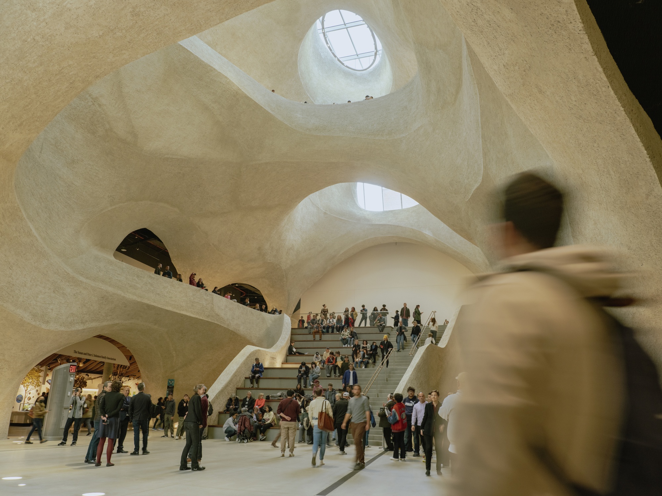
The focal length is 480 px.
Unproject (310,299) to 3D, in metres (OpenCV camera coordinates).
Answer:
(-1.37, 3.48, 31.94)

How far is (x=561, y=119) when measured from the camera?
4824 millimetres

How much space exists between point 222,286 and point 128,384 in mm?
9022

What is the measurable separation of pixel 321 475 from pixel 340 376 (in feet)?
34.1

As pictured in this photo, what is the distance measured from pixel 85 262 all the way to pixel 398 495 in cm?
1276

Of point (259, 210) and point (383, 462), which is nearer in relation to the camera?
point (383, 462)

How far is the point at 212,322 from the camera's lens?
18781mm

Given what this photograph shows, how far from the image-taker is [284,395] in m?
15.1

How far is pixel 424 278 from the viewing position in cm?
3045

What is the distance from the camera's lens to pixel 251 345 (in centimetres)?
2019

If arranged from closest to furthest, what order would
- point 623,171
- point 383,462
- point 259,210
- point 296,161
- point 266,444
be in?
point 623,171 → point 383,462 → point 266,444 → point 296,161 → point 259,210

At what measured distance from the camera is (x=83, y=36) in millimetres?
7871

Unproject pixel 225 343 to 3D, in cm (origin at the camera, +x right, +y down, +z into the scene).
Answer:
(-447, 403, 2011)

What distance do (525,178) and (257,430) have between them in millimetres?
14332

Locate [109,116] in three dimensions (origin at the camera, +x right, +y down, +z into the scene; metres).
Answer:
(-6.84, -4.05, 14.68)

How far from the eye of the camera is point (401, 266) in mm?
31156

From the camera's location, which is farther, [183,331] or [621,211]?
[183,331]

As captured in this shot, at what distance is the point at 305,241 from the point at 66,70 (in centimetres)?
1970

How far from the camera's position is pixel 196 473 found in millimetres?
7555

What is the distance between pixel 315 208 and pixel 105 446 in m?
18.5

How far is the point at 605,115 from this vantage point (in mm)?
4168

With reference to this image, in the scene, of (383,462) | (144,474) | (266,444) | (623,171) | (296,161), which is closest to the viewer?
(623,171)

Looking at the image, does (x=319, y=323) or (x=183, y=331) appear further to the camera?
(x=319, y=323)
